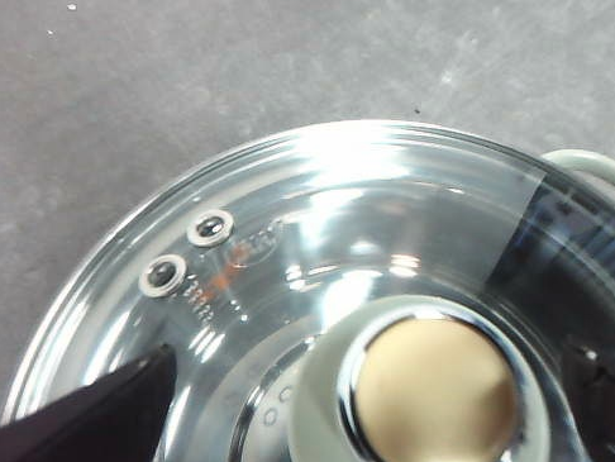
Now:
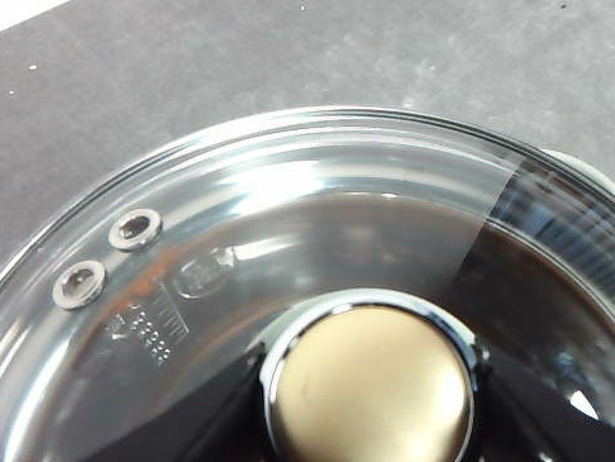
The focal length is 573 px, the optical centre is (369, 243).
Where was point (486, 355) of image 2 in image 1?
moved
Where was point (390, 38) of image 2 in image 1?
[433, 6]
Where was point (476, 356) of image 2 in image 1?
moved
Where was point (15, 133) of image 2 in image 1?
[54, 76]
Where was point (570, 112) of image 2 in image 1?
[608, 100]
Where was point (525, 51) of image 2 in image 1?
[569, 31]
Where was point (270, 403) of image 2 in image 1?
moved
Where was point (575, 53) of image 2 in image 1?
out of view
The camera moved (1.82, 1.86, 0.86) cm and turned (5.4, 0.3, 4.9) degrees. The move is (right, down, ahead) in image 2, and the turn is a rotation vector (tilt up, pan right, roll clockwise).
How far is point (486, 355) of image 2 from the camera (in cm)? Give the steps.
Same point in image 1: it moved, so can't triangulate
Depth by eye: about 12.0 cm
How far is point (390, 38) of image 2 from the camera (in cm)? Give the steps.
Same point in image 1: (433, 6)
Lens distortion: small
With the camera's turn undone = (433, 6) rotated by (-5.4, -0.3, -4.9) degrees = (410, 63)
Parallax in y = 63 - 38 = 25 px
Pixels from centre = 63 - 243 = -180 px
Depth = (focal length * move down - pixels from centre * move ahead) / parallax = (573 * 1.86 - (-180) * 0.86) / 25 = (1065.78 - (-154.8)) / 25 = 1220.58 / 25 = 48.8 cm
